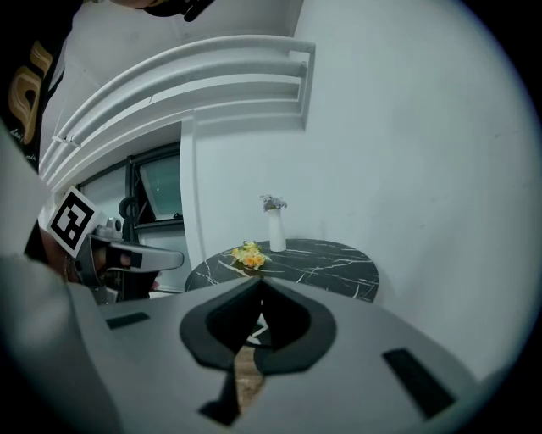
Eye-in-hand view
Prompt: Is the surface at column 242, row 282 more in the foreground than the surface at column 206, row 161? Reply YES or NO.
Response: YES

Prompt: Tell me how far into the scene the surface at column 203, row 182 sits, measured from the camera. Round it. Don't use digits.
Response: ninety-one centimetres

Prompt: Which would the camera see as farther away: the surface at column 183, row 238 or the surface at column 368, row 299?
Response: the surface at column 183, row 238

